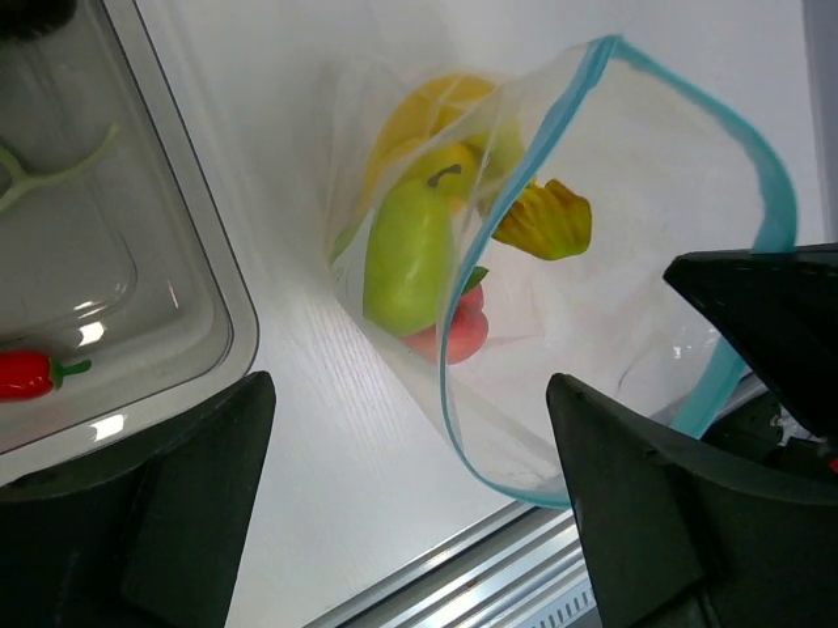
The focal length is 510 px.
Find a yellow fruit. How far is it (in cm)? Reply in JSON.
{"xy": [547, 221], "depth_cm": 24.6}
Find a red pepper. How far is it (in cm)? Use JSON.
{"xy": [30, 373], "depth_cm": 29.7}
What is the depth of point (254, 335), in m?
0.289
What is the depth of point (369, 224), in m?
0.278
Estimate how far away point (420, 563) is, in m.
0.457
